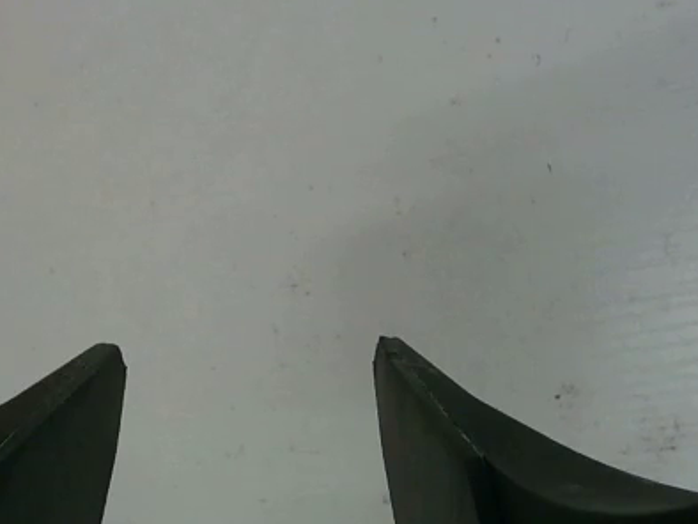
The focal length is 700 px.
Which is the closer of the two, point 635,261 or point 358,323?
point 635,261

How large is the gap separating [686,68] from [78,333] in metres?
0.294

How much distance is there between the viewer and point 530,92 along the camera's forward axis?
265mm

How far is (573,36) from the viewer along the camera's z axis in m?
0.263

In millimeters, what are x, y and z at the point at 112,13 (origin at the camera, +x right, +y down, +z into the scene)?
(-144, -152, 414)

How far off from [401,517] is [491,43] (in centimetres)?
20.6

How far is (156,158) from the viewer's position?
14.13 inches

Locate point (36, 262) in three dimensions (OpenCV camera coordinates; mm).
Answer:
(-181, 0, 389)

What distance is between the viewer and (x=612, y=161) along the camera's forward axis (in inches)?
9.62

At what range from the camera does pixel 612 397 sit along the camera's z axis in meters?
0.225

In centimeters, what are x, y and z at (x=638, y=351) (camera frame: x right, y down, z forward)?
(8.8, 2.8, 22.5)

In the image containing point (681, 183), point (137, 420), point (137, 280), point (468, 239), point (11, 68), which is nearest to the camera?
point (681, 183)

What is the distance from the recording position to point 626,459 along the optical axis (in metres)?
0.218

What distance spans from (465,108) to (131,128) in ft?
0.629

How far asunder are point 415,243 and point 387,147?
0.044 m

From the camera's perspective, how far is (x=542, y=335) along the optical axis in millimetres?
240

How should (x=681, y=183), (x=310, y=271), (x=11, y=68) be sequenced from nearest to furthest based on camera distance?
1. (x=681, y=183)
2. (x=310, y=271)
3. (x=11, y=68)

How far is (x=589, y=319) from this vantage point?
0.768ft

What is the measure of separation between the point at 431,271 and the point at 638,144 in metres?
0.081

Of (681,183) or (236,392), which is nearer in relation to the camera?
(681,183)

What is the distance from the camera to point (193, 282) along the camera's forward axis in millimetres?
324

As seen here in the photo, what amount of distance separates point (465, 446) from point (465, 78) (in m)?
0.215

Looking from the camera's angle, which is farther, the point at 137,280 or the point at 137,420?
the point at 137,280
